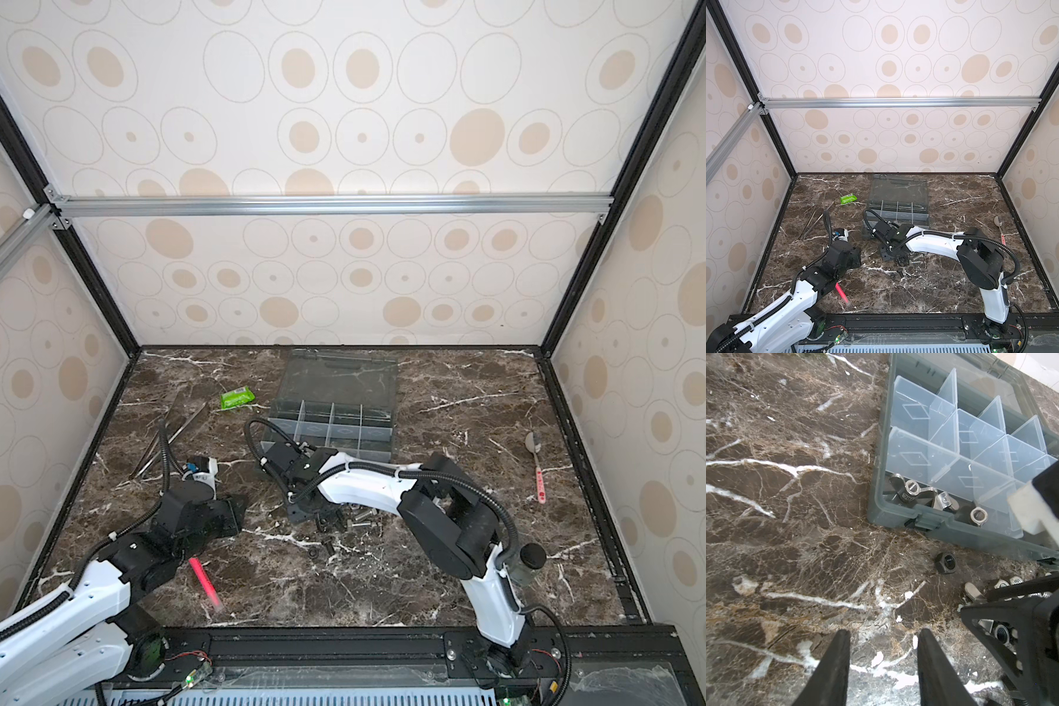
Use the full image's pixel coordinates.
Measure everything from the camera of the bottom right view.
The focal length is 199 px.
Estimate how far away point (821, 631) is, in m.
0.160
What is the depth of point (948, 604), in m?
0.209
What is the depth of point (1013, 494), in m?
0.140
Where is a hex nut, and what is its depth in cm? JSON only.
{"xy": [977, 515], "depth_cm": 23.6}
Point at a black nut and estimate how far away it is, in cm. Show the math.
Pixel: (947, 562)
Endpoints: (945, 552), (945, 574)
Size in pixels = 574 - 552 = 22 px
Physical size ≈ 2.2 cm
Depth = focal length × physical size / size in pixels = 199 × 2.2 / 22 = 19.9 cm
